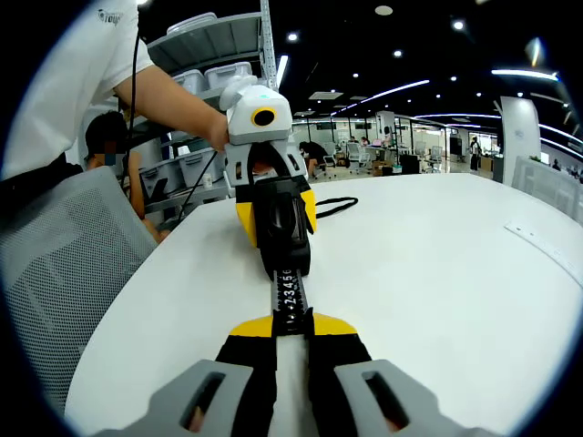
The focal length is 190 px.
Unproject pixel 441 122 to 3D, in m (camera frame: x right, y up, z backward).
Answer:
(4.908, 3.424, -4.337)

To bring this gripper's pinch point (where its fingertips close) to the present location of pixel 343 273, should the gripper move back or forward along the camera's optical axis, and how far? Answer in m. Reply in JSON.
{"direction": "forward", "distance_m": 0.042}

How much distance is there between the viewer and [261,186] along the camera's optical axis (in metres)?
0.173

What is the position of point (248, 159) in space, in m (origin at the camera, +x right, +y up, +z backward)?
(-0.055, 0.078, -0.217)

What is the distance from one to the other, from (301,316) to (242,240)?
0.167 m

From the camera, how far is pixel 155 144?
5.737ft

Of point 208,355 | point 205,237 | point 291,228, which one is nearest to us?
point 208,355

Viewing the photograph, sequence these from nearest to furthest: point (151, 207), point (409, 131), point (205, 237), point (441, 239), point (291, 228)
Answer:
point (291, 228) < point (441, 239) < point (205, 237) < point (151, 207) < point (409, 131)

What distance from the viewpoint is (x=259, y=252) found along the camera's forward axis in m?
0.222

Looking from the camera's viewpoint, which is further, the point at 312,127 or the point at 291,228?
the point at 312,127

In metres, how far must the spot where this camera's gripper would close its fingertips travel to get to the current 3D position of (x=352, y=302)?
0.040

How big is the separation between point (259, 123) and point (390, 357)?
0.238m

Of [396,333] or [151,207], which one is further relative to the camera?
[151,207]

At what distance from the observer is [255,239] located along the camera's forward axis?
19.8 centimetres

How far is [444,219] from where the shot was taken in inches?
9.22

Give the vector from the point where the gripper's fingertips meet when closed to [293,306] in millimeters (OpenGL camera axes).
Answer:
(-4, 6, 2)

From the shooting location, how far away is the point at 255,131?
0.648ft

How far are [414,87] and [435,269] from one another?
564.0cm

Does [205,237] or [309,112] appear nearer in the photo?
[205,237]

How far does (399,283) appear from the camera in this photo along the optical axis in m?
0.141

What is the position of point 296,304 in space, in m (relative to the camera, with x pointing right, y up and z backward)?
(0.001, -0.055, -0.124)

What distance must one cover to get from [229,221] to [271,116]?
0.211m

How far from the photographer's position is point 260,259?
0.208m

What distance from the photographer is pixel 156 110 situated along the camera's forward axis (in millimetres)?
216

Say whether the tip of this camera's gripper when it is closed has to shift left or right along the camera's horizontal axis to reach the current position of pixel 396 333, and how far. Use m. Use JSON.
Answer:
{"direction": "right", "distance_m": 0.062}

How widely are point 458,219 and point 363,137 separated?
590.8 centimetres

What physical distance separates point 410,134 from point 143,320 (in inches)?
250.75
